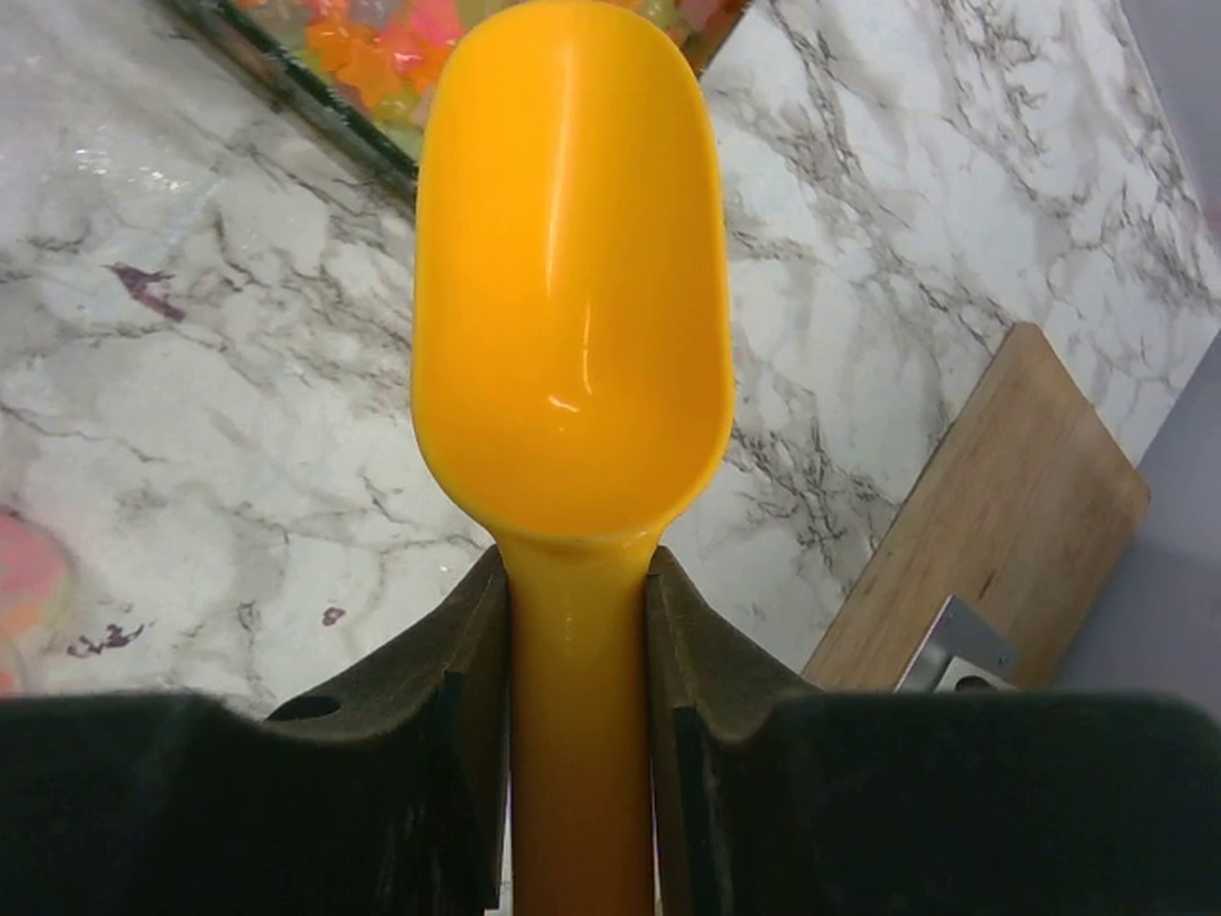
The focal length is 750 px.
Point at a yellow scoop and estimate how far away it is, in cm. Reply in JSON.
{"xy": [575, 373], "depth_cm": 13.5}
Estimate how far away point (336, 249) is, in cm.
29.4
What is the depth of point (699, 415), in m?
0.133
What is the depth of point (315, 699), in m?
0.075
